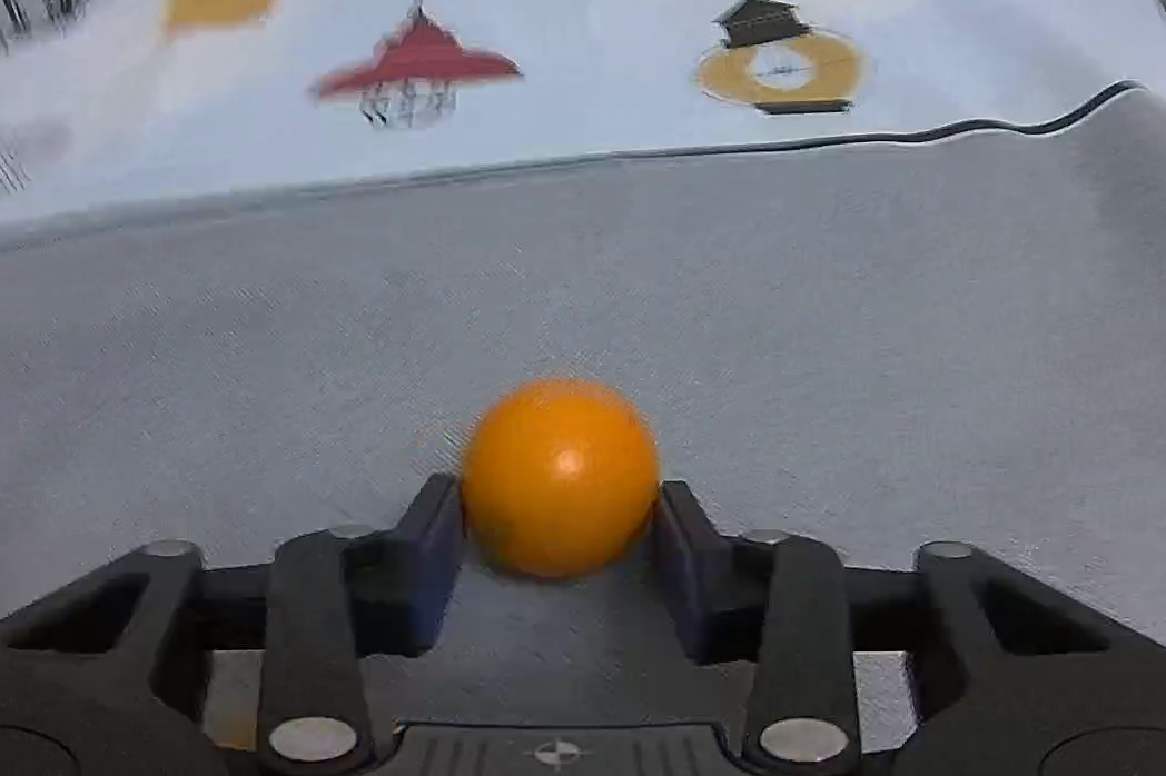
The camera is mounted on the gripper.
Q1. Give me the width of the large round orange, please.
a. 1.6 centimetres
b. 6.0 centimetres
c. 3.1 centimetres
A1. c.

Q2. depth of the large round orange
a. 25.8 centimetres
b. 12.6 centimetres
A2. b.

